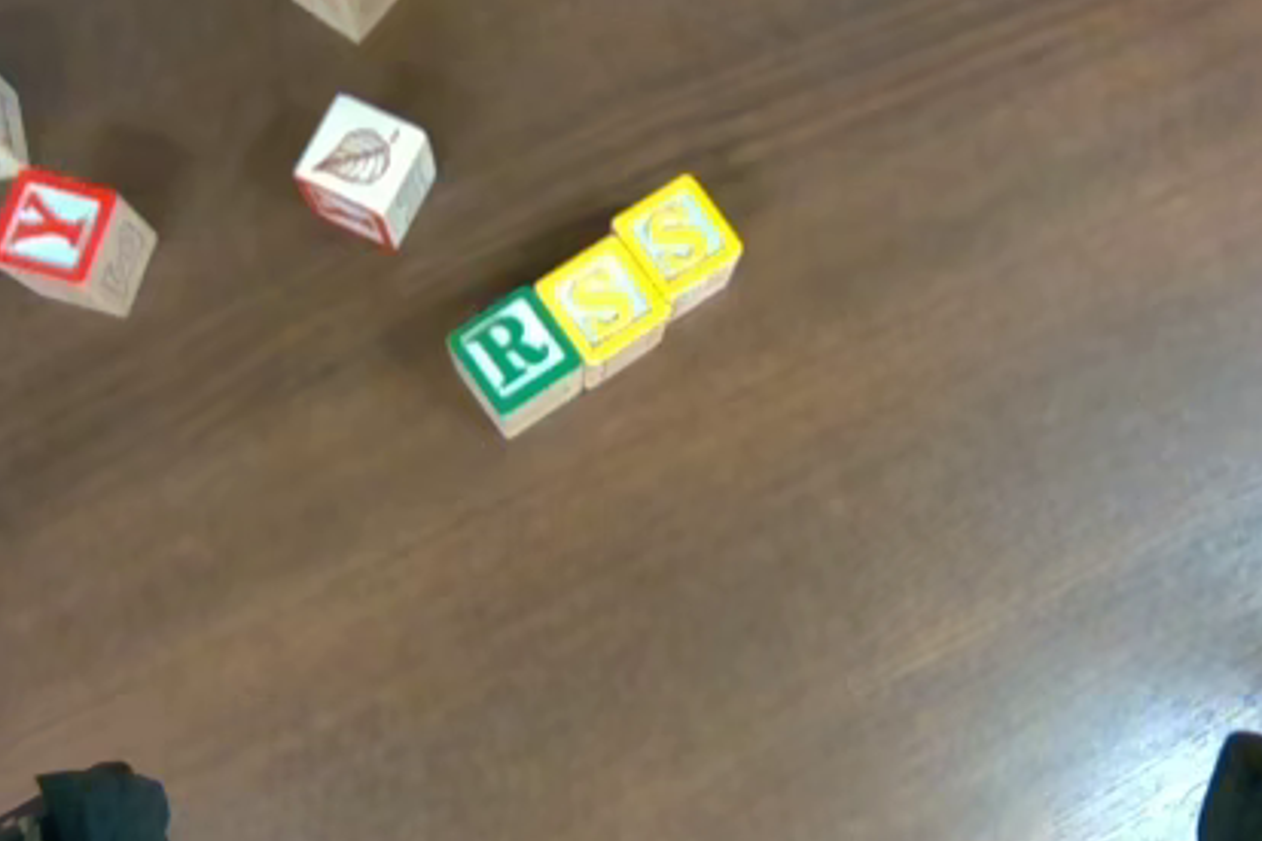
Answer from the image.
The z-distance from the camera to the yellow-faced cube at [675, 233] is 302 mm.
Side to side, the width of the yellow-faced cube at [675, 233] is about 30 mm.
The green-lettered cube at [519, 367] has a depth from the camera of 292 mm.
